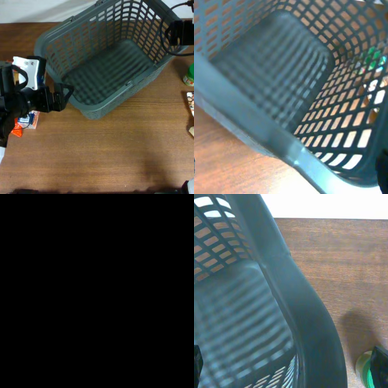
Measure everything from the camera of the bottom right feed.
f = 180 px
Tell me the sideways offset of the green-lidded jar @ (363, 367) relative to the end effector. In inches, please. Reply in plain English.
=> About 4.6 inches right, I think.
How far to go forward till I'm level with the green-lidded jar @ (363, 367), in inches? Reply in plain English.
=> Approximately 4.8 inches.
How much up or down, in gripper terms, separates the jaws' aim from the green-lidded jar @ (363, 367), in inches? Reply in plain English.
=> Around 5.8 inches down, I think.
